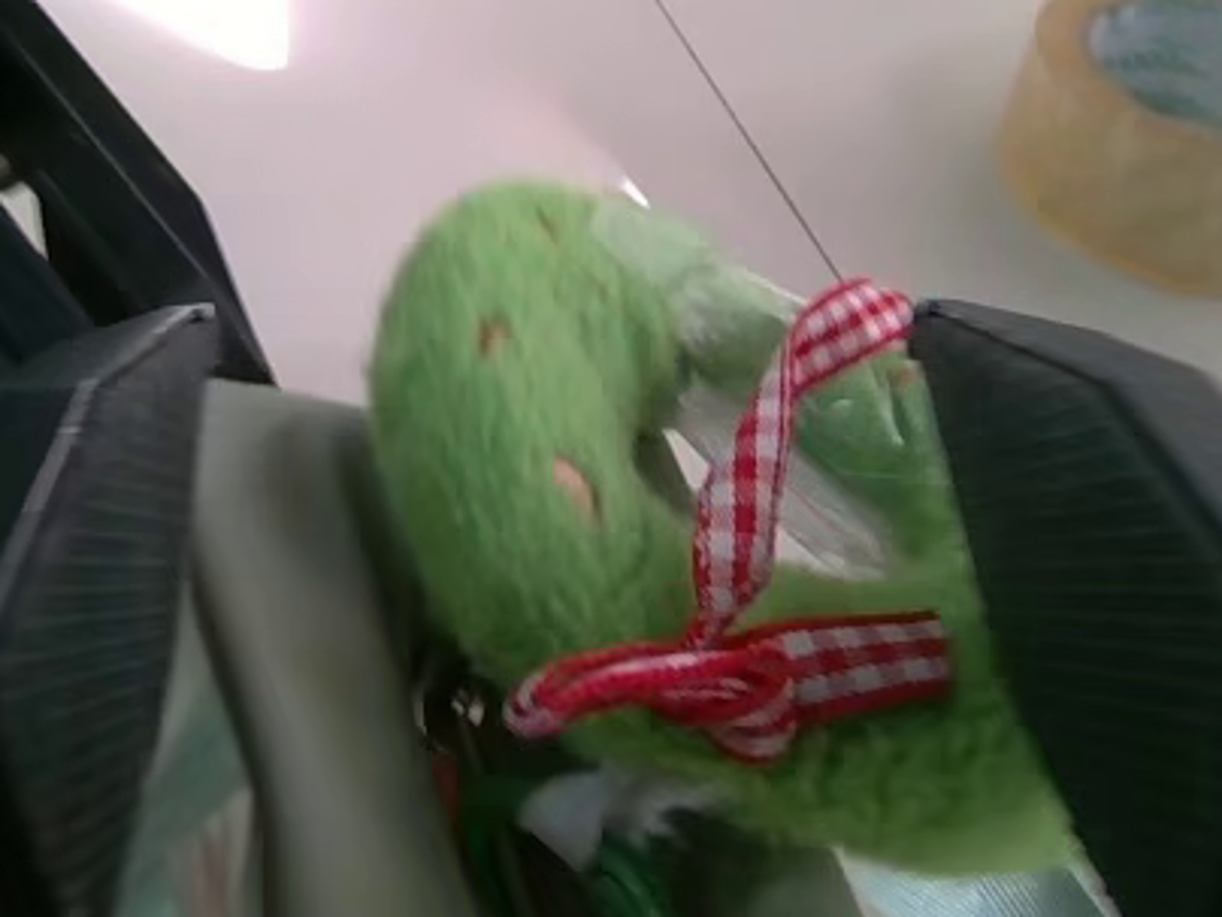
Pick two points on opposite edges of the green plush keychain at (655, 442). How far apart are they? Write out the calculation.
Real size ≈ 6.0 cm
Edge pixels: (573, 190), (786, 840)
Size in the image = √((786 - 573)² + (840 - 190)²) = 684 px
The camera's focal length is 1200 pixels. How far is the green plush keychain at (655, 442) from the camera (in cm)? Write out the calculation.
Depth = focal length × real size / size in the image = 1200 × 6.0 / 684 = 10.5 cm
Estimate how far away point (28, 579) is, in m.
0.06
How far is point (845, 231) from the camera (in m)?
0.37
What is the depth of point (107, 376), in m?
0.08
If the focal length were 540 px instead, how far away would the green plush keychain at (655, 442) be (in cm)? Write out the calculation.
Depth = focal length × real size / size in the image = 540 × 6.0 / 684 = 4.7 cm
